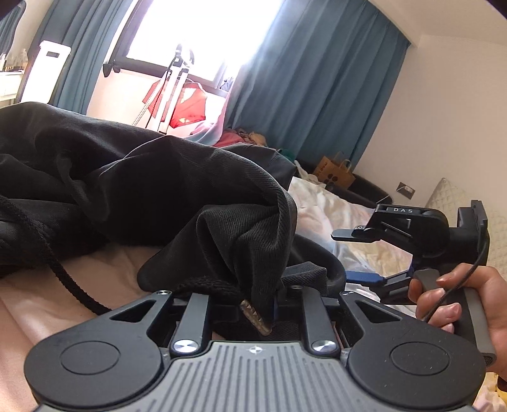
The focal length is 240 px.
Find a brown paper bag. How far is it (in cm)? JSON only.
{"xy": [336, 173], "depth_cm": 186.3}
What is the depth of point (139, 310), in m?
0.079
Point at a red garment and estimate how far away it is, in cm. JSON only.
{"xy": [186, 107], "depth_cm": 126.3}
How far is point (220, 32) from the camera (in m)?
1.462
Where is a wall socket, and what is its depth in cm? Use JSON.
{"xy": [406, 189], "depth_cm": 163.9}
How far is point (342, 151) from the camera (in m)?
2.068
